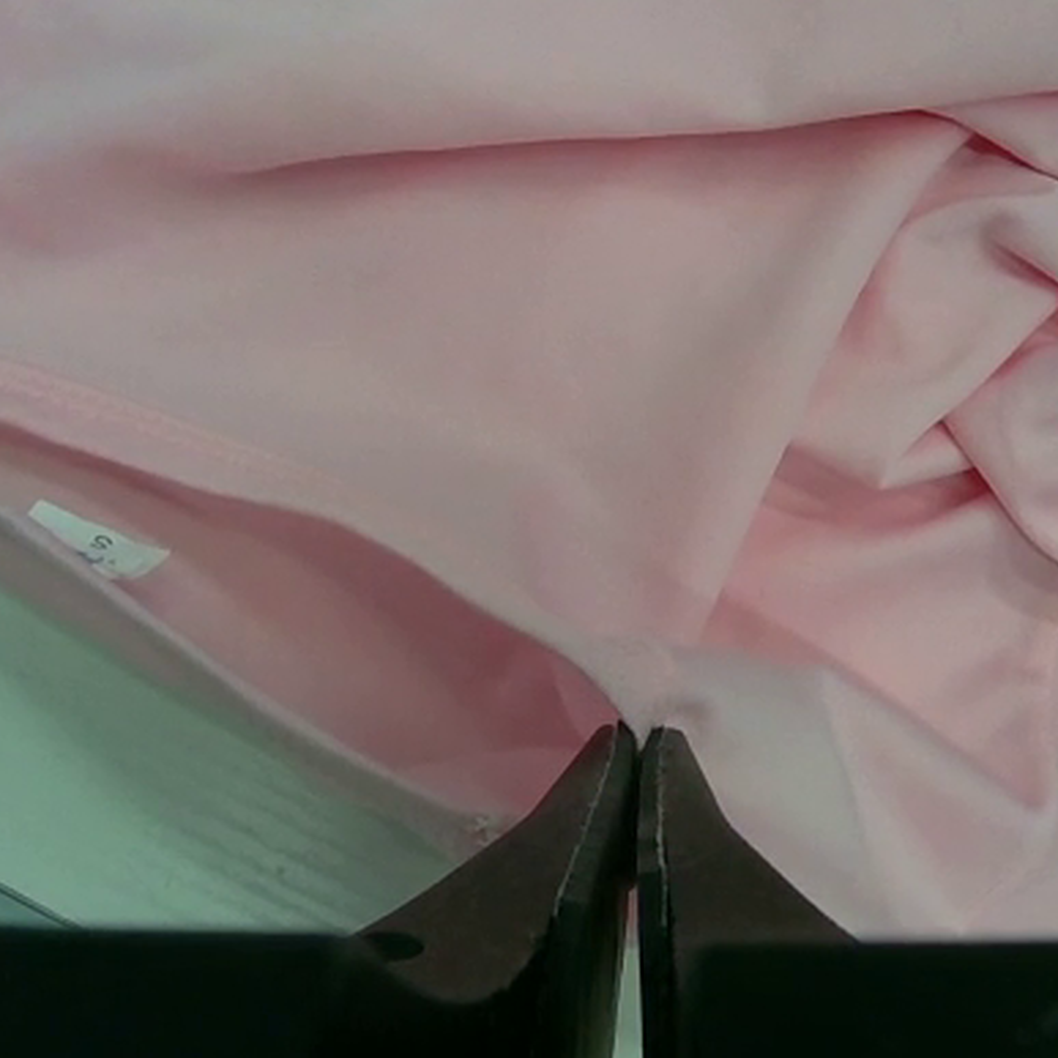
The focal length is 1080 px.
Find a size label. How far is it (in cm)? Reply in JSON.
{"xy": [121, 559], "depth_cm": 22.2}
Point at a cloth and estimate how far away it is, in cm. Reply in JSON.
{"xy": [960, 389], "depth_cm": 25.5}
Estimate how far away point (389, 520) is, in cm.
23.1
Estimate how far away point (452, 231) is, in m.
0.242
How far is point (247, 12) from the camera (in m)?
0.224
